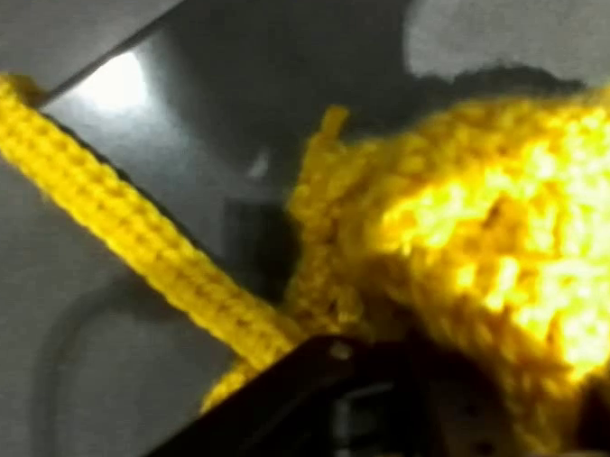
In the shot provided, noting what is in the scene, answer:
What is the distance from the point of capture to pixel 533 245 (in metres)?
0.112

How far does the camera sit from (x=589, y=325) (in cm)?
10.7

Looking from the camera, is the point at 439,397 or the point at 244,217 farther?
the point at 244,217

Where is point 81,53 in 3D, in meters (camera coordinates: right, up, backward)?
(-0.338, 0.266, -1.046)

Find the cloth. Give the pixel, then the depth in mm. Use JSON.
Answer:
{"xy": [588, 214], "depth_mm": 114}

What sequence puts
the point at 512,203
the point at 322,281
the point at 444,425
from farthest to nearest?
the point at 322,281, the point at 512,203, the point at 444,425

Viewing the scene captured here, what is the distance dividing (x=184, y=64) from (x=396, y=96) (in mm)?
55

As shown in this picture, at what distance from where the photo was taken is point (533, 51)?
0.575 feet

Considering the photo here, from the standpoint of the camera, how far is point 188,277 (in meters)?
0.158

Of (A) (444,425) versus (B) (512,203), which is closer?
(A) (444,425)

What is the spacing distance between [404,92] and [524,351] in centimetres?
8.9

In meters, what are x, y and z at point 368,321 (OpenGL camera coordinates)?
(0.013, -0.019, -0.135)

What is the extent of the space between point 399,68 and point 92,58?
3.164 feet

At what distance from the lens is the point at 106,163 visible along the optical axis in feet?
0.559

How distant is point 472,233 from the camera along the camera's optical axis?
118 millimetres

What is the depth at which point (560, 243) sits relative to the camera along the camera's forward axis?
0.364 ft

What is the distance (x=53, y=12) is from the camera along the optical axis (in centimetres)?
103.6

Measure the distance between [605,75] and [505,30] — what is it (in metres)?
0.031
